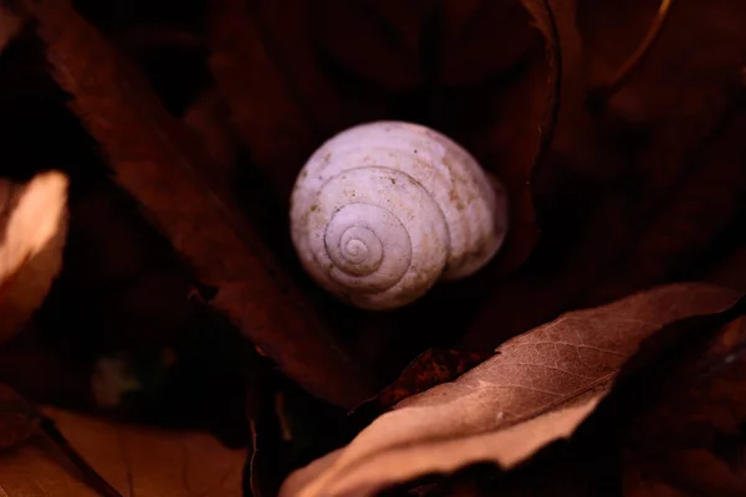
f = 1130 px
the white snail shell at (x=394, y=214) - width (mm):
20
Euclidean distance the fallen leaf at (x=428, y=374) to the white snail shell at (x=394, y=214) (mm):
17
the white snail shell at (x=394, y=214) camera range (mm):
102
